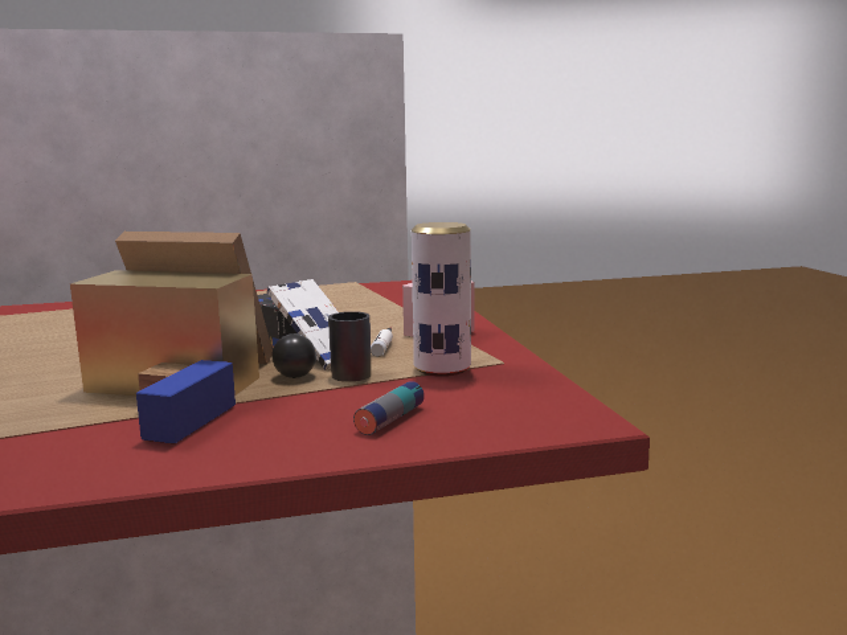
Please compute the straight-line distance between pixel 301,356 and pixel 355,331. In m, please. 0.053 m
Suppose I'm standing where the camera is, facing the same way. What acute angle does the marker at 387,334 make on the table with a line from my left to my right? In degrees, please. 83°
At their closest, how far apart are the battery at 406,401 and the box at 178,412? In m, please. 0.115 m
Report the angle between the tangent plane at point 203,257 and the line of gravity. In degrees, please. 23°
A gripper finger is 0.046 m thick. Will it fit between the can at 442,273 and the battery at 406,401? yes
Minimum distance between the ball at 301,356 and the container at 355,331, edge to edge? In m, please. 0.013 m
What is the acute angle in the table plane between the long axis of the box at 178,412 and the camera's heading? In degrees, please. 18°
